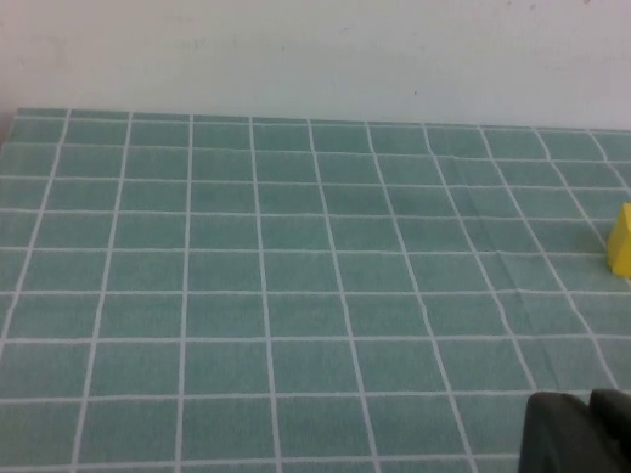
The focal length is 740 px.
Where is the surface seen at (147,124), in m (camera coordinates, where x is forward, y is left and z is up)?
(0.626, 0.141, 0.094)

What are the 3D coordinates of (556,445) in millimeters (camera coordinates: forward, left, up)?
(95, -31, -27)

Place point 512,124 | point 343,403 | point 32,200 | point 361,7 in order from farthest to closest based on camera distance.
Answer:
point 512,124 → point 361,7 → point 32,200 → point 343,403

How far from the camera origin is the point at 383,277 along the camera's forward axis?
49.1cm

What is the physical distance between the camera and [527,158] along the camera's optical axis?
64.2 centimetres

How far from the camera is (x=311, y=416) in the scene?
1.282ft

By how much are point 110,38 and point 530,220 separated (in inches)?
14.17

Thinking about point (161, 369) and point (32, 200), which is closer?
point (161, 369)

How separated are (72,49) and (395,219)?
0.295 meters

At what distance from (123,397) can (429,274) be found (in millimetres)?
218

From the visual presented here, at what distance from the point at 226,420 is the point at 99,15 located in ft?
1.180

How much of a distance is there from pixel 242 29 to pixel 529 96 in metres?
0.261

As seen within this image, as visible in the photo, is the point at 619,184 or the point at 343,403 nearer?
the point at 343,403

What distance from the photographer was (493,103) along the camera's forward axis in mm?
670

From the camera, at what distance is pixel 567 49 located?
0.645 meters

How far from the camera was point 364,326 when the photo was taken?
0.451m

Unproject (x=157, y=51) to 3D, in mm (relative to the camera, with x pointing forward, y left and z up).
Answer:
(609, 129, 151)

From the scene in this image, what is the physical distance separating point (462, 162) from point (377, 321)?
0.222 meters

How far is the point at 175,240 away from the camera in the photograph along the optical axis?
0.502 m

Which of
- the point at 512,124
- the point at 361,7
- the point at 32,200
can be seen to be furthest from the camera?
the point at 512,124

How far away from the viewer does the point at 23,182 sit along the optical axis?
539 mm

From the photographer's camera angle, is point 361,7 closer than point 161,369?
No

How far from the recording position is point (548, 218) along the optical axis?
1.866 feet
